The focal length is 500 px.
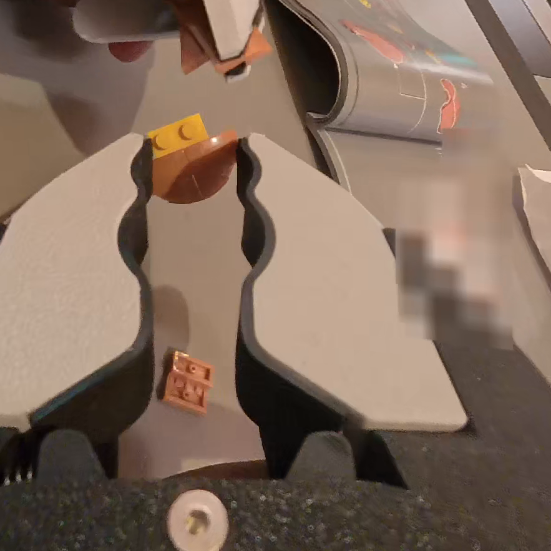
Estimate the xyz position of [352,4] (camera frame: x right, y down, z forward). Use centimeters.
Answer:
(4.9, -18.0, 31.1)

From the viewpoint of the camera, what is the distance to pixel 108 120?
192mm

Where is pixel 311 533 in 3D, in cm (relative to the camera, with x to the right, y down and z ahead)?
(0.3, 2.4, 5.6)

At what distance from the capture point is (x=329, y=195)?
0.345ft

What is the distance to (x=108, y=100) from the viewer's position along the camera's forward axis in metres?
0.19

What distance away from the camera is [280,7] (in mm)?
286

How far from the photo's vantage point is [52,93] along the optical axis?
179mm

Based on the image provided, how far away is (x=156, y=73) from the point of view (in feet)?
0.70

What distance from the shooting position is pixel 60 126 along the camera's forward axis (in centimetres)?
17.8

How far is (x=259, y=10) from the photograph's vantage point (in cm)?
12.9

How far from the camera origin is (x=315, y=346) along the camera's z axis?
0.08m
